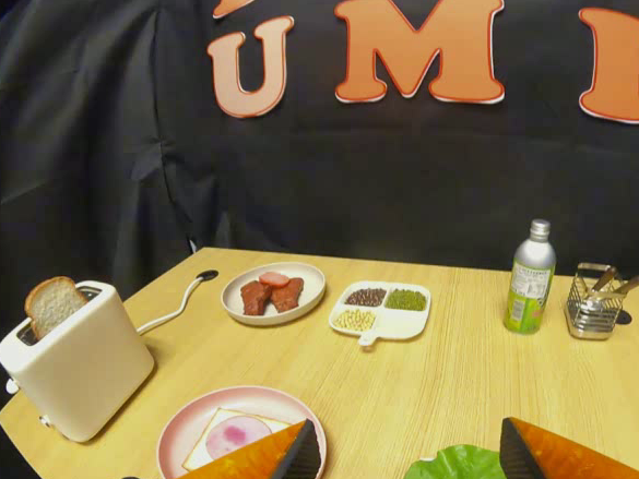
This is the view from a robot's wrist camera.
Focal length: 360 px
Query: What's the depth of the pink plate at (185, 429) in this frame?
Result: 35.3 cm
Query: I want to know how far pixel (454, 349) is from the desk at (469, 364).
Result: 4.1 cm
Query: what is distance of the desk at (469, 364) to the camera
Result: 42.0 cm
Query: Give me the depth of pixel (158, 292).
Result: 79.8 cm
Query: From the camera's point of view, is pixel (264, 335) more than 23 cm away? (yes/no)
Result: yes
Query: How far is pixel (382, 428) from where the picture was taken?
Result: 34.5 cm
